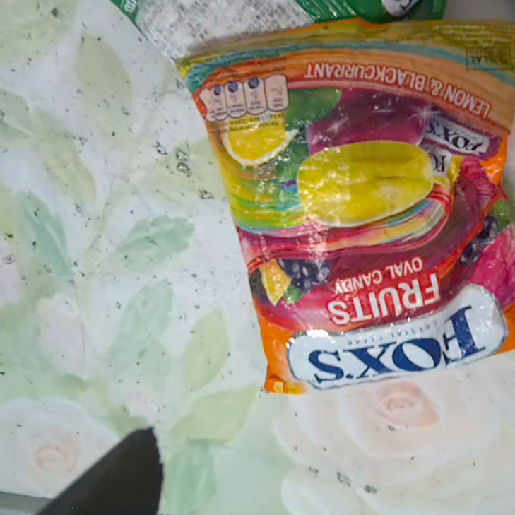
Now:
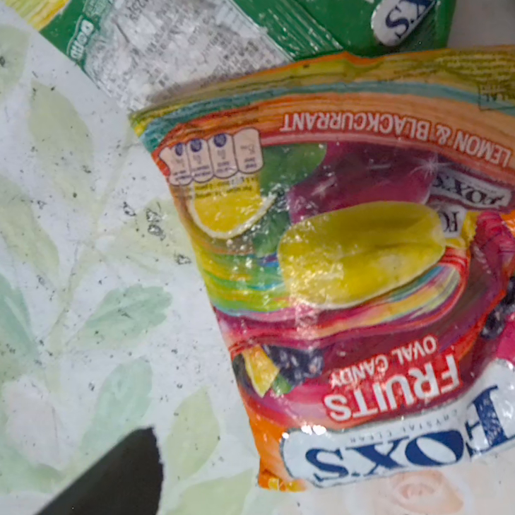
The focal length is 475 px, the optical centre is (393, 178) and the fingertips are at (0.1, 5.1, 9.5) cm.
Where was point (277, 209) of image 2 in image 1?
[298, 142]
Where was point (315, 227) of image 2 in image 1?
[329, 158]
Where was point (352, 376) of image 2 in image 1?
[352, 285]
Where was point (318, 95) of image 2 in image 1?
[336, 50]
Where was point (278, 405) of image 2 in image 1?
[288, 312]
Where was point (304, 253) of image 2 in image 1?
[319, 179]
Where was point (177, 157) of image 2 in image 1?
[215, 97]
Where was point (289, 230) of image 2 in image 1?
[307, 160]
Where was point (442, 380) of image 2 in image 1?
[426, 294]
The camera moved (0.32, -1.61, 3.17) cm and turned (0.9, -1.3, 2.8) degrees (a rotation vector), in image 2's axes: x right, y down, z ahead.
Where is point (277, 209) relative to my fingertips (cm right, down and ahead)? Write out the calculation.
Match in image 1: (298, 142)
Lens distortion: small, but non-square pixels can throw off triangulation
Estimated depth ≈ 13.9 cm
Right of the camera = (x − centre x) × depth / focal length = (277 − 393) × 13.9 / 475 = -3.4 cm
Down from the camera = (y − centre y) × depth / focal length = (209 − 178) × 13.9 / 475 = 0.9 cm
Offset = (right, down, depth) − fingertips = (-3.4, 0.9, 13.9) − (0.1, 5.1, 9.5) = (-3.5, -4.2, 4.4) cm
Between the fingers? no
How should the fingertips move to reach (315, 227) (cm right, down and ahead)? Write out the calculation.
Match in image 1: (329, 158)
Lens distortion: small, but non-square pixels can throw off triangulation
Estimated depth ≈ 13.9 cm
Right of the camera = (x − centre x) × depth / focal length = (315 − 393) × 13.9 / 475 = -2.3 cm
Down from the camera = (y − centre y) × depth / focal length = (227 − 178) × 13.9 / 475 = 1.4 cm
Offset = (right, down, depth) − fingertips = (-2.3, 1.4, 13.9) − (0.1, 5.1, 9.5) = (-2.4, -3.7, 4.4) cm
Between the fingers? no
